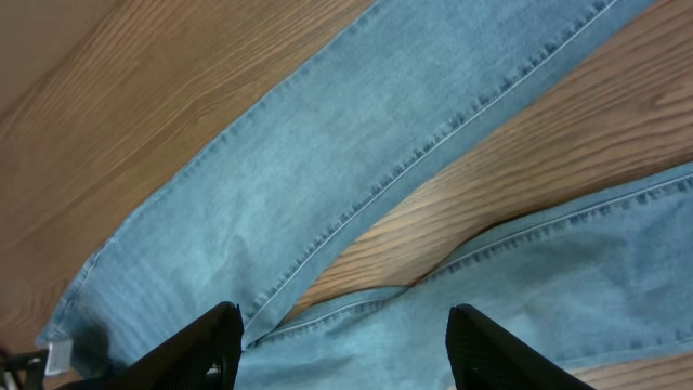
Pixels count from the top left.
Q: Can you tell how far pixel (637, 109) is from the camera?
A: 11 in
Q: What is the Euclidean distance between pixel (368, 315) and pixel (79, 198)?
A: 17 in
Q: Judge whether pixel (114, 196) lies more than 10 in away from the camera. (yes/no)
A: yes
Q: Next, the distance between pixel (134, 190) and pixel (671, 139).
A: 23 in
